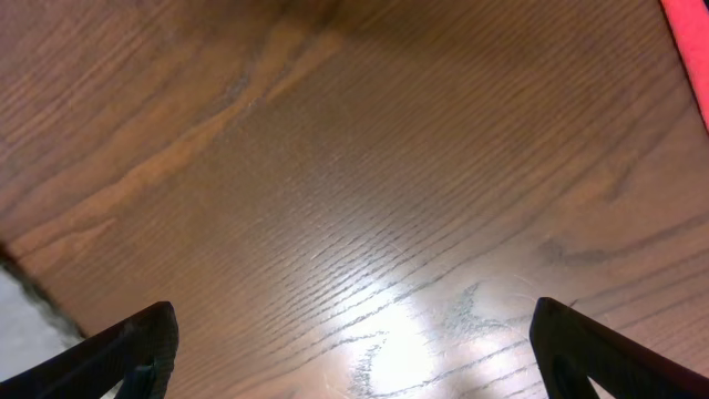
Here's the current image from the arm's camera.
Let me know the depth of the spot at (519, 183).
Somewhere near 9.2 inches.

Let me know the depth of the spot at (534, 215).
Somewhere near 9.4 inches.

Let me know the depth of the spot at (410, 137).
Somewhere near 9.2 inches.

Let me know the depth of the spot at (291, 307).
Somewhere near 10.3 inches.

Let me know the depth of the spot at (180, 257).
Somewhere near 10.2 inches.

Let me know the depth of the spot at (225, 282).
Somewhere near 10.3 inches.

Now find how far the spot at (291, 307) is from the spot at (296, 135).
4.9 inches or so.

distance from camera to the spot at (296, 135)?
9.3 inches from the camera.

